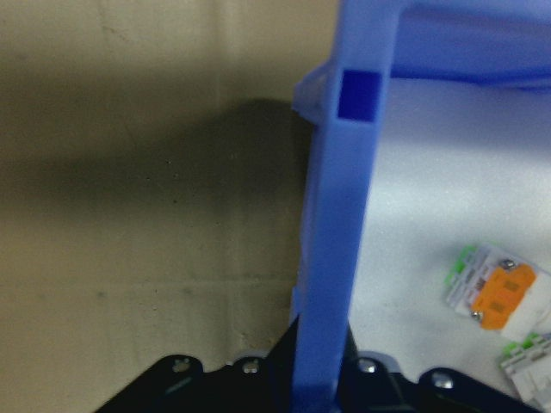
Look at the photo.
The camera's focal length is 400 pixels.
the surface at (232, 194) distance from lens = 25.6 centimeters
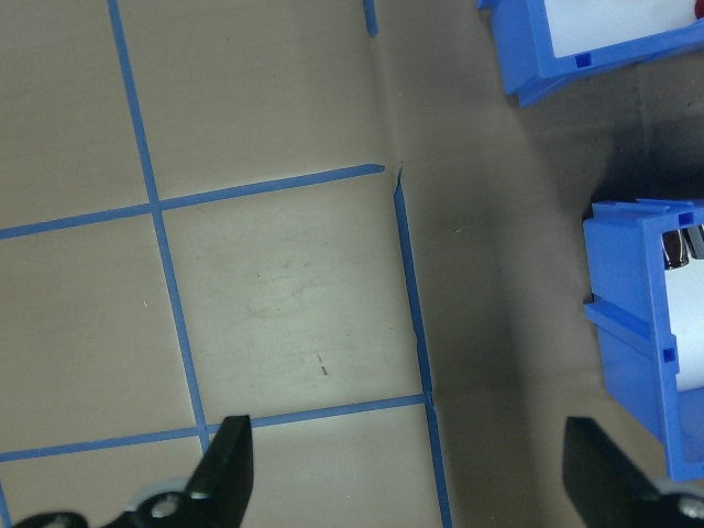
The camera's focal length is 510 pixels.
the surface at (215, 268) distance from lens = 51.6 centimeters
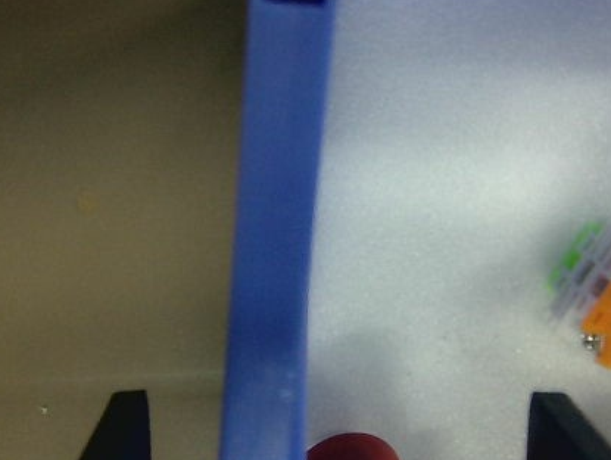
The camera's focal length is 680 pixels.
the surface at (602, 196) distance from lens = 21.0 centimeters
